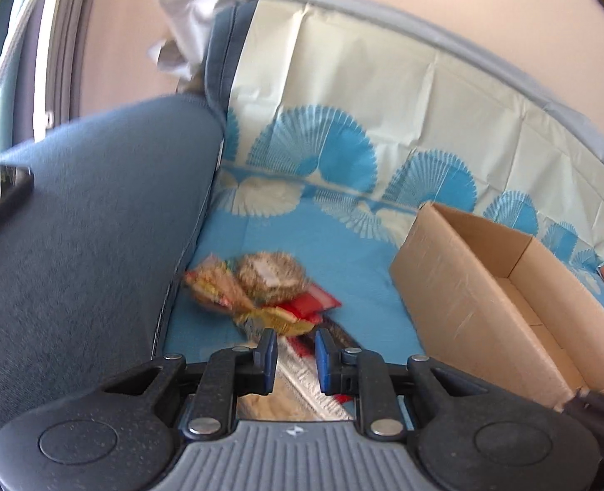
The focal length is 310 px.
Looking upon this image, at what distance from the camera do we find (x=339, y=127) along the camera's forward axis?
0.590 meters

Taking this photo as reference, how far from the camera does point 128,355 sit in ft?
0.512

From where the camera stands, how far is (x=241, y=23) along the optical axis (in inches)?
18.95

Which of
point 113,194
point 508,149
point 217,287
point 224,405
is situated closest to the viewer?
point 224,405

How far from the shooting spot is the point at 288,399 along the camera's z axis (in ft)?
0.778

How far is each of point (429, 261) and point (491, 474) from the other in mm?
358

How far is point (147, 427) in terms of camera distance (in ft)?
0.173

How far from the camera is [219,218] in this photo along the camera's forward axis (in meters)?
0.483

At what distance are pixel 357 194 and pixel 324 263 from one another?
0.254 meters

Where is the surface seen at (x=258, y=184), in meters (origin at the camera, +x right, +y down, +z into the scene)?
(-0.086, -0.121, 0.597)

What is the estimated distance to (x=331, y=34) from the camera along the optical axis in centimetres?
52.2

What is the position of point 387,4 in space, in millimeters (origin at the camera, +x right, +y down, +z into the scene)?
(223, -629, 598)

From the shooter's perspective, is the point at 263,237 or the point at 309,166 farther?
the point at 309,166

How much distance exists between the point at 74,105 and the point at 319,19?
0.687m

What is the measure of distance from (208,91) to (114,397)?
57.0 cm

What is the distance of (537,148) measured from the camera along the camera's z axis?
0.666 metres

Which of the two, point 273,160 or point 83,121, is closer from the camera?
point 83,121
